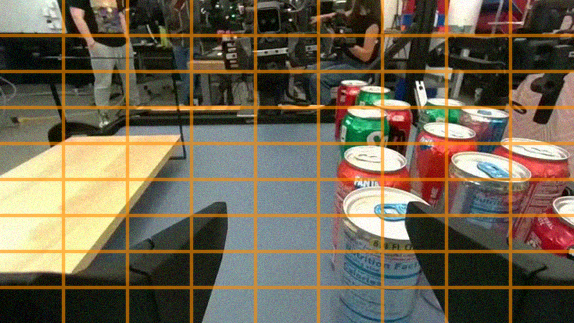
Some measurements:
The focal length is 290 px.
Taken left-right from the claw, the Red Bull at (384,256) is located 4.0 centimetres right.
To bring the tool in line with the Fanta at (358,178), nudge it right.
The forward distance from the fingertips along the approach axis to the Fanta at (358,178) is 13.2 centimetres.
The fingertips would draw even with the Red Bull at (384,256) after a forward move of 3.2 centimetres.
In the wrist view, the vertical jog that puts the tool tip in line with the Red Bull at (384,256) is 4.4 centimetres down.
